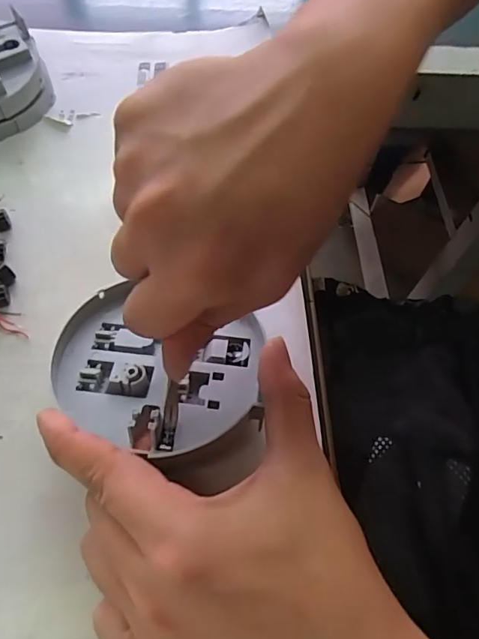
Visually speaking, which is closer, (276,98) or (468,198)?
(276,98)

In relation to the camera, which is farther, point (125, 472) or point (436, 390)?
point (436, 390)

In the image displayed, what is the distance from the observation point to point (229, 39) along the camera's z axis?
39.3cm

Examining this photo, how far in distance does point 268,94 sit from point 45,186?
206 mm

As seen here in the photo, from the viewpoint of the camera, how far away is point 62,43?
1.231 feet

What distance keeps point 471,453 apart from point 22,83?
1.326 feet

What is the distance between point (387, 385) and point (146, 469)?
27.1cm

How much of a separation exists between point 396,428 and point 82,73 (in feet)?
1.218

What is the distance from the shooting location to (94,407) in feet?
0.741

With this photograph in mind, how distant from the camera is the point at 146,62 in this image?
36.9 centimetres

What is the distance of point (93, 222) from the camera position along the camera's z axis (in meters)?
0.299

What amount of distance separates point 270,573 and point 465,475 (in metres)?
0.226

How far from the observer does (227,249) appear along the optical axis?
0.522 feet

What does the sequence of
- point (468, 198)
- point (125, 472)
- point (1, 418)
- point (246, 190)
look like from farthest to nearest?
point (468, 198) > point (1, 418) > point (125, 472) > point (246, 190)

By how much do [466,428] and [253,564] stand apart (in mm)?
239

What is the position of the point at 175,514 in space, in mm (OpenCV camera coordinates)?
(-22, 67, 168)

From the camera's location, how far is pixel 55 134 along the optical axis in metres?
0.332

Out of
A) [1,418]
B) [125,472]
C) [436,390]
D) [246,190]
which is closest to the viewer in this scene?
[246,190]

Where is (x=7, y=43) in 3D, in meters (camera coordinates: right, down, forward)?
(-0.164, -0.195, 0.318)

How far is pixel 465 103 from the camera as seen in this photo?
1.386ft

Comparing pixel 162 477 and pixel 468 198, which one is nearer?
pixel 162 477

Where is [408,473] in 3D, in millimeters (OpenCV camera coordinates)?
(121, 109, 346)

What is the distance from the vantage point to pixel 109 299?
0.845ft
